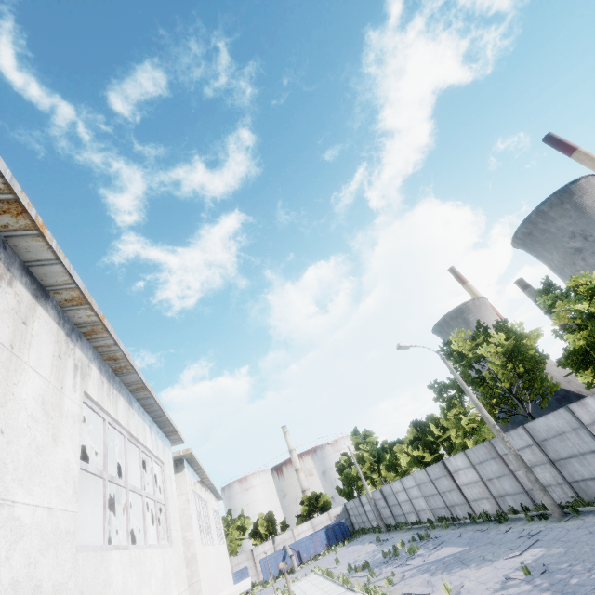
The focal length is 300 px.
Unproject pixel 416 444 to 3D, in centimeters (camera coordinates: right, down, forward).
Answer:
(1175, 1460, 2948)

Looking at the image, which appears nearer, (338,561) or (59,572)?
(59,572)

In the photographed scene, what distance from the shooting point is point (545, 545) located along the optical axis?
1182cm

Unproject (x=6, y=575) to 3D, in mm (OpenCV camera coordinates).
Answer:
(-2430, 2322, 2480)

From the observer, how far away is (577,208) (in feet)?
244

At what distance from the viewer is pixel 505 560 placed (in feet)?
40.0

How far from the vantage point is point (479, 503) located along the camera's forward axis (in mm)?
20078

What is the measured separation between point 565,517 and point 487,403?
7.52 metres

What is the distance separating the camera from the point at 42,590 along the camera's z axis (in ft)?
9.34

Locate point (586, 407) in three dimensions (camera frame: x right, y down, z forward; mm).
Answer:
(12591, 4805, 12977)

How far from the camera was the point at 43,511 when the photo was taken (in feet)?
10.2

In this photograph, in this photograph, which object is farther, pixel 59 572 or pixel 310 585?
pixel 310 585

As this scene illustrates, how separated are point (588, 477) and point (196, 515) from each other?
702 inches

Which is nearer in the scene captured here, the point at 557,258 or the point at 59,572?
the point at 59,572

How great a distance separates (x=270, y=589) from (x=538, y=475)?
3023cm

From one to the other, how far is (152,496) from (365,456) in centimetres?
3663

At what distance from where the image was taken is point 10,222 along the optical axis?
11.2 ft

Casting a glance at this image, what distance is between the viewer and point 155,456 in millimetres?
8297

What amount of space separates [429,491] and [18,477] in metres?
29.8

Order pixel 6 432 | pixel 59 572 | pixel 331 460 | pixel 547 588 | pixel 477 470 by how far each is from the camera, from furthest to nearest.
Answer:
pixel 331 460, pixel 477 470, pixel 547 588, pixel 59 572, pixel 6 432

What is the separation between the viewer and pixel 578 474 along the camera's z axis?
13844mm

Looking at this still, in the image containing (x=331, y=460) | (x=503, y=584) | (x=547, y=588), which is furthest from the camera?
(x=331, y=460)

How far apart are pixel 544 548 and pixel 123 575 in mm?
15135
